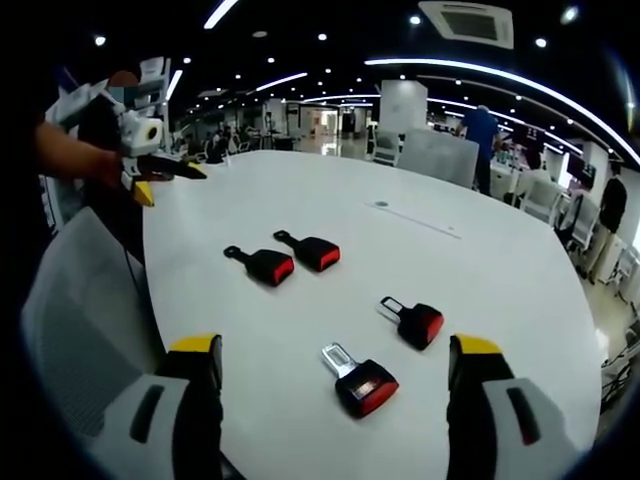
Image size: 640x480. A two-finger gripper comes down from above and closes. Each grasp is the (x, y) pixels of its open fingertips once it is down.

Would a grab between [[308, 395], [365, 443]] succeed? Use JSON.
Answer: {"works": false, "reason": "misses"}

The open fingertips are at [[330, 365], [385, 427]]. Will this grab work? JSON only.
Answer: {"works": true}

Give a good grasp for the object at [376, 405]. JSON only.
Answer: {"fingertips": [[335, 411], [389, 370]]}

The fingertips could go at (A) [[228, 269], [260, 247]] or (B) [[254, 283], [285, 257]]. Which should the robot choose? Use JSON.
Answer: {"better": "B", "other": "misses"}

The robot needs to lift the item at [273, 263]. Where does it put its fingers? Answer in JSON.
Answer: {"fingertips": [[249, 278], [295, 263]]}

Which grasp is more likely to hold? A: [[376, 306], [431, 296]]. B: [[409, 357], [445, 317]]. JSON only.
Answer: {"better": "B", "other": "slips"}

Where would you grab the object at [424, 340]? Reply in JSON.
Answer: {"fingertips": [[389, 340], [449, 326]]}

